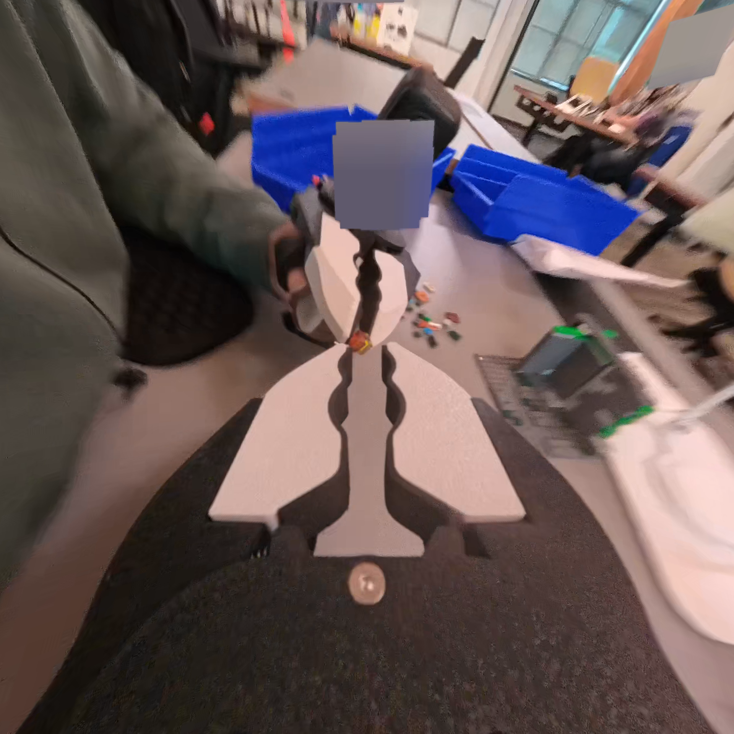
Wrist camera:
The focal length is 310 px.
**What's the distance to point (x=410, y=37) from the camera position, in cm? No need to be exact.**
218 cm.

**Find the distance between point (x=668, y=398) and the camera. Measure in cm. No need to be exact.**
39 cm.

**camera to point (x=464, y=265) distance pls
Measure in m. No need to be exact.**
0.50 m.

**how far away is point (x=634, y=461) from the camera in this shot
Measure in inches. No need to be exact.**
12 in.

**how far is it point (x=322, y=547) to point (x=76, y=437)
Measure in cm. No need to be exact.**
17 cm.

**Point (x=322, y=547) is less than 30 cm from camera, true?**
Yes.

